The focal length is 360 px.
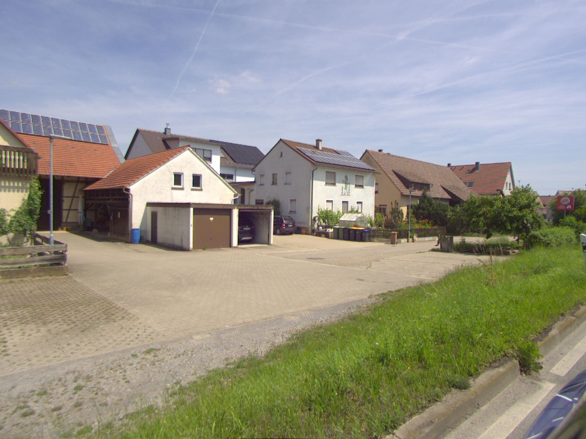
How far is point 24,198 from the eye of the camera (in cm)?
1595

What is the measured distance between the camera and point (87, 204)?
1259 inches

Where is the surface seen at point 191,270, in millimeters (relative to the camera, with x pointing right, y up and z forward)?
(-3524, -1721, 12470)

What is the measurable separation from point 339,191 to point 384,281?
87.4 feet

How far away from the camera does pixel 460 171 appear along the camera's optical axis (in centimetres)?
7643

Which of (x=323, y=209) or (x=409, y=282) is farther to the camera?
(x=323, y=209)

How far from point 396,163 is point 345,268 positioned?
4029 centimetres

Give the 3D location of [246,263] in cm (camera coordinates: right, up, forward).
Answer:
(-191, -173, 1486)

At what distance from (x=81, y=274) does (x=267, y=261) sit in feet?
23.7

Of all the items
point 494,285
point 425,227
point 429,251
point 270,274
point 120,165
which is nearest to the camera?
point 494,285

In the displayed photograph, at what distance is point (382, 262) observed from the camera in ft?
53.4

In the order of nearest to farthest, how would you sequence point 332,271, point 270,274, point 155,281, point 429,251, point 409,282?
point 155,281 → point 409,282 → point 270,274 → point 332,271 → point 429,251

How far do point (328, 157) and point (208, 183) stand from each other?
1472 cm

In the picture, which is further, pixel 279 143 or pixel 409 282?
pixel 279 143

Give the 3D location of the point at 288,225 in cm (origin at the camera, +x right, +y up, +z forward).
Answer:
(-40, -58, 3369)

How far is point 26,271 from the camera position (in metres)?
10.3

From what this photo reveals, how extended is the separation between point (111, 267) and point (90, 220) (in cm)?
2276

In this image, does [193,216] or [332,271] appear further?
[193,216]

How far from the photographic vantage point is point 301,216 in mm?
35368

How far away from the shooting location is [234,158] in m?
43.8

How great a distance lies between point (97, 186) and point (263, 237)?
14217 mm

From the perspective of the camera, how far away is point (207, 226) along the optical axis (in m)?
20.3

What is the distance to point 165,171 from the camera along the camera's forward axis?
80.0 ft
